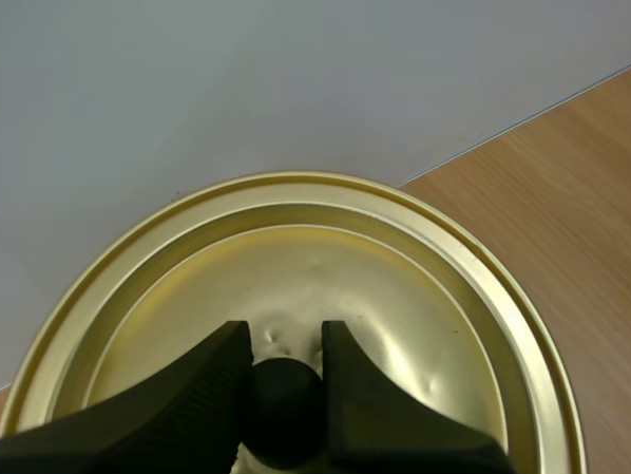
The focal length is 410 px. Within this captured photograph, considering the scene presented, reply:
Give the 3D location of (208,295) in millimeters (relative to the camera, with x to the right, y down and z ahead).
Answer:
(-38, 21, 147)

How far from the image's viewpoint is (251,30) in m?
0.170

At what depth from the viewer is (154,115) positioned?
17.9 centimetres

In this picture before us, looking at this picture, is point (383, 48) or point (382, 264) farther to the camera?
point (383, 48)

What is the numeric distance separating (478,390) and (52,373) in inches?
5.25

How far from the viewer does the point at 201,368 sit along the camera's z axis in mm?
92

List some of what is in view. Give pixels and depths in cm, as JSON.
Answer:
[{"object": "black knob", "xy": [286, 399], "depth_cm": 11.2}]

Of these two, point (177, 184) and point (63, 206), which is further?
point (177, 184)

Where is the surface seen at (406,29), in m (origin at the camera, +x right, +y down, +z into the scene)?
(0.048, -0.109, 0.211)

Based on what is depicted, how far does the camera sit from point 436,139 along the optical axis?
0.316 metres

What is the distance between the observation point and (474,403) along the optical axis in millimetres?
129

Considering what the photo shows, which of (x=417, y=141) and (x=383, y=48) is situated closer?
(x=383, y=48)

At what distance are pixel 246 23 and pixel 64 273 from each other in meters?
0.165

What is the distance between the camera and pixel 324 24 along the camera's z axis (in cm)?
18.5

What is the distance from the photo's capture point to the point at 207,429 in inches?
3.62

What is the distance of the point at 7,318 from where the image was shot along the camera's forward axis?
0.233 metres

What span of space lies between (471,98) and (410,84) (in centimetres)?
7.3

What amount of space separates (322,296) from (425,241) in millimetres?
41
